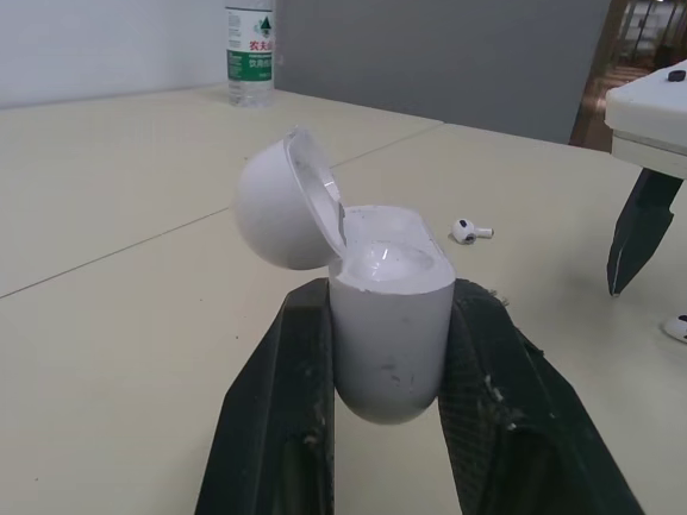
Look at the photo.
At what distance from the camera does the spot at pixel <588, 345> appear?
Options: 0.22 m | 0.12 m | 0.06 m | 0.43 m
0.22 m
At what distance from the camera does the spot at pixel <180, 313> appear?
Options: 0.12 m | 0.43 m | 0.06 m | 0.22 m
0.22 m
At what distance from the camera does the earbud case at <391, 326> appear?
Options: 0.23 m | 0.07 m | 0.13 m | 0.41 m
0.07 m
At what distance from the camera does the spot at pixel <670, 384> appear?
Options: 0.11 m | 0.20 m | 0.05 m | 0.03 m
0.20 m
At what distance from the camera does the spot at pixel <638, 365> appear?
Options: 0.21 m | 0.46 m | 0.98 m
0.21 m
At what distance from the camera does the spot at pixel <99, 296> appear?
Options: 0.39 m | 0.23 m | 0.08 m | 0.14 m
0.23 m
